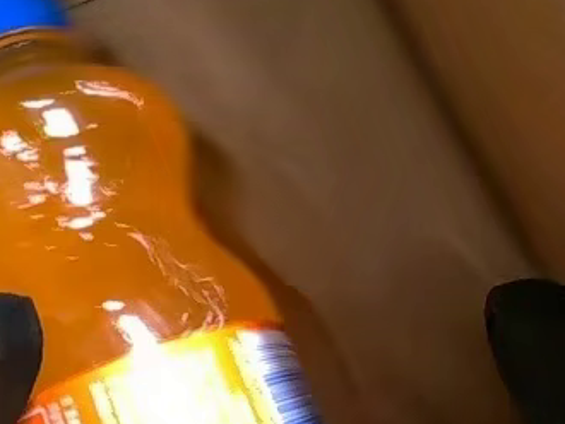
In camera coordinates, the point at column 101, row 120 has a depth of 11.8 centimeters.
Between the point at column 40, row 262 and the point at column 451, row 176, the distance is 8.8 centimeters.
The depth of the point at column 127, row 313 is 10.6 centimeters.
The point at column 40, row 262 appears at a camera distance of 10.4 centimeters.
